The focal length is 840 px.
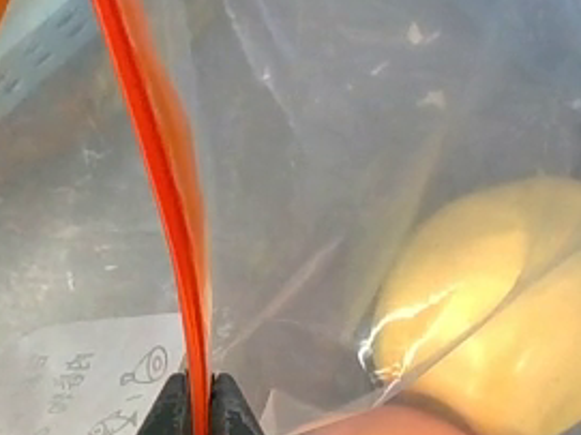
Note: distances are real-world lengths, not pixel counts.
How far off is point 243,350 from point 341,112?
0.10 m

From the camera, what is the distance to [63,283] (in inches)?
12.22

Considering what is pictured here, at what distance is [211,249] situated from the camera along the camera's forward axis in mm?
311

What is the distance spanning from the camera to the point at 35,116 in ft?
1.03

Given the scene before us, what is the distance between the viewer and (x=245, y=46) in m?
0.32

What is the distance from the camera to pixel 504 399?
0.886 ft

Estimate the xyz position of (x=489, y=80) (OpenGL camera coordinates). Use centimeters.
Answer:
(7.1, 4.9, -31.5)

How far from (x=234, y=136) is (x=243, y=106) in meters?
0.01

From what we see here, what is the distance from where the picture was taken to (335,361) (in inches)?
12.17

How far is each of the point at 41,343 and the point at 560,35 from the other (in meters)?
0.22

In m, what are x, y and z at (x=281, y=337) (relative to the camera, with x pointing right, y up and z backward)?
(-0.004, -0.045, -0.309)

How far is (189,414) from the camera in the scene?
120 mm

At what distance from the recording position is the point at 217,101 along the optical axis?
31.4 cm

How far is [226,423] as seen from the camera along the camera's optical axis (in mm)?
116

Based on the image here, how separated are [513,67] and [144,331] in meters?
0.17

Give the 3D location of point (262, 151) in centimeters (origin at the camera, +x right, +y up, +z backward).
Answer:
(-1.1, 2.4, -31.4)
